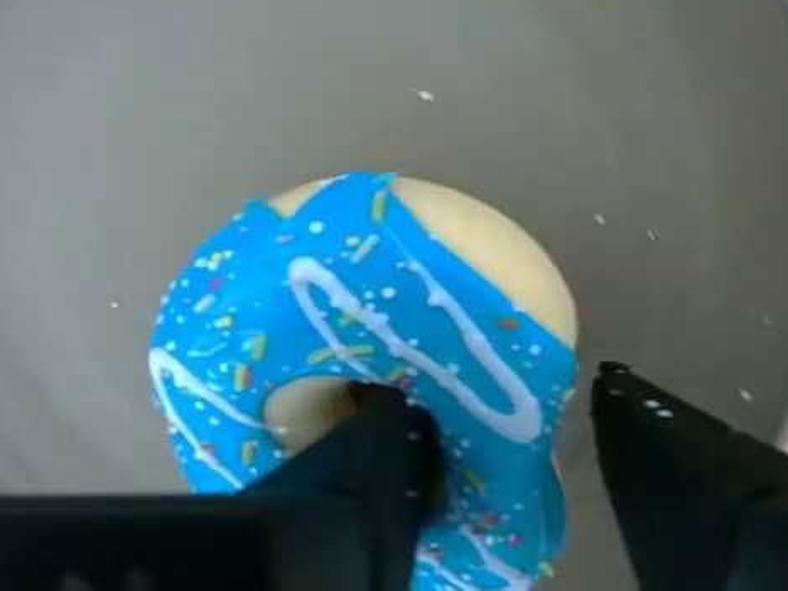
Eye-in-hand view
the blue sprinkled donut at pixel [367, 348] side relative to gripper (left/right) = left
